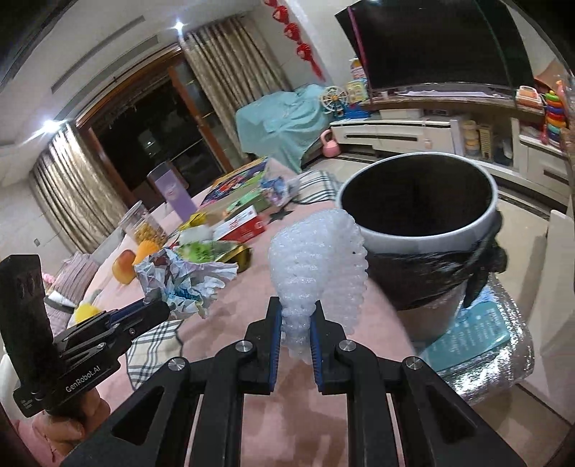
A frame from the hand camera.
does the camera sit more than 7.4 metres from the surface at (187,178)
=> Nope.
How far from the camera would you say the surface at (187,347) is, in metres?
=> 0.226 metres.
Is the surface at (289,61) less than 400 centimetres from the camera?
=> Yep.
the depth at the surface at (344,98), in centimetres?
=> 157.5 centimetres.
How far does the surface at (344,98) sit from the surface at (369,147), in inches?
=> 20.3 inches.
